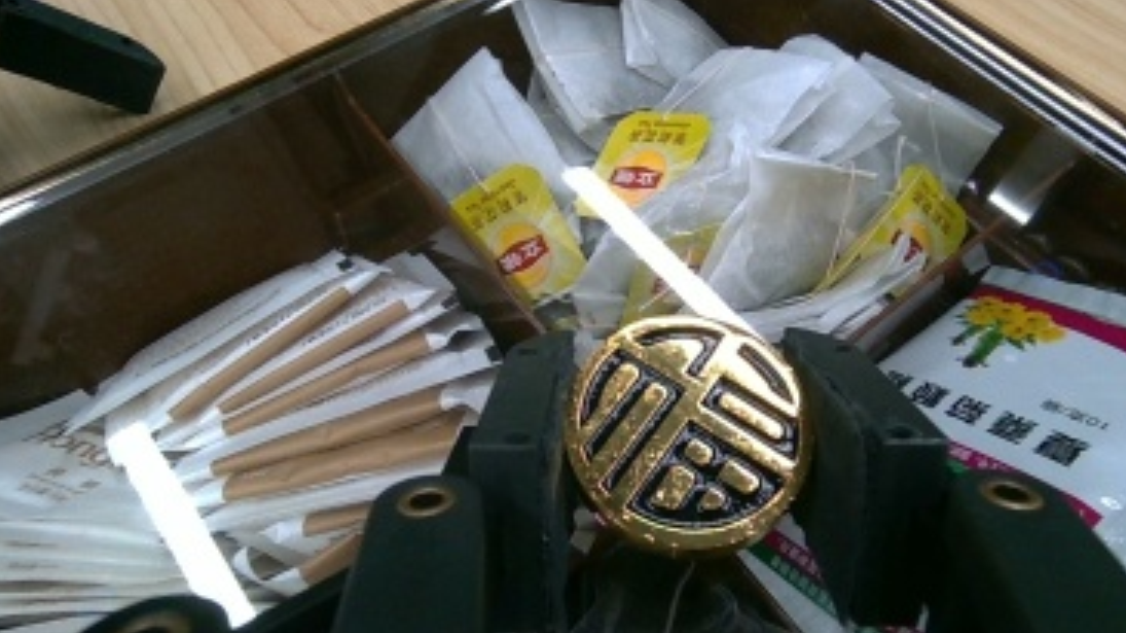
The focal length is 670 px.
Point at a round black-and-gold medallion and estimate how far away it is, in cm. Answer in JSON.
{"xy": [689, 433], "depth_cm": 8.5}
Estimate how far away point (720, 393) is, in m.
0.087
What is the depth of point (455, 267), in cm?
15.5
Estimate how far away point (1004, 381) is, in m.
0.138
